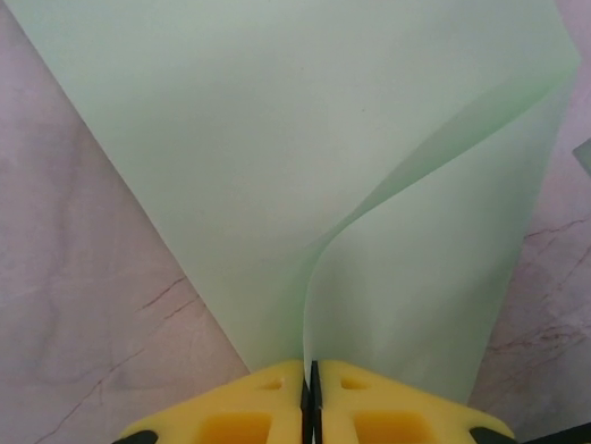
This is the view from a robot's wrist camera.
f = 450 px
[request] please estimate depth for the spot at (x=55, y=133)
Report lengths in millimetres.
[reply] 74
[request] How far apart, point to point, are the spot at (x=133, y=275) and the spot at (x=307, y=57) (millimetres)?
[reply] 53
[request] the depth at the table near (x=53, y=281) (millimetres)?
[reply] 77
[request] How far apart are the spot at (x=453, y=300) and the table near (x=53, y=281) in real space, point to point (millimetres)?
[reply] 84
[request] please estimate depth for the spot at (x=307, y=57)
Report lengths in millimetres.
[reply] 87
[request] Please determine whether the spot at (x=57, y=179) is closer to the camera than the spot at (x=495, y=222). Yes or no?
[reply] yes
